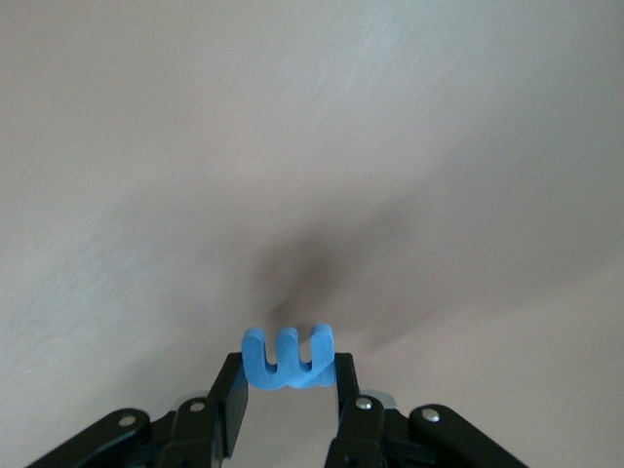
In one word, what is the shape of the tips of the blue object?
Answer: Rounded
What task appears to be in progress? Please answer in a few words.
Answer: Gripping a blue letter-like piece
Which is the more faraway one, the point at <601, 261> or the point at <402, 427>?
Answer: The point at <601, 261>.
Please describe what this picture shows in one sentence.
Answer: A black two-fingered gripper holds a blue, three-pronged piece resembling a letter in front of a plain, pale grey surface with soft shadows.
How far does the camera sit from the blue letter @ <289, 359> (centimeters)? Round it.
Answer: 14 cm.
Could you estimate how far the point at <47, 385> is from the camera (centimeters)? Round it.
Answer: 18 cm.
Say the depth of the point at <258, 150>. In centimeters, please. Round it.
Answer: 16 cm.
